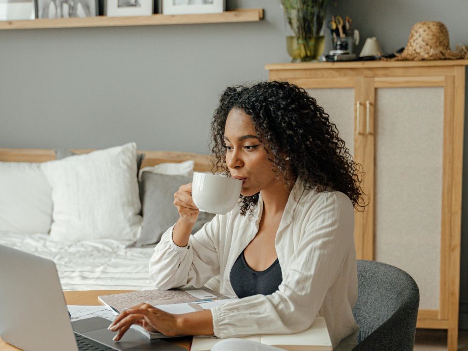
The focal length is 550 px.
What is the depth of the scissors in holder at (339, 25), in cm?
288.7
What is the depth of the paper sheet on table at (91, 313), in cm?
122.3
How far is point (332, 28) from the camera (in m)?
2.91
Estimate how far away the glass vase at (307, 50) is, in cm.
284.8
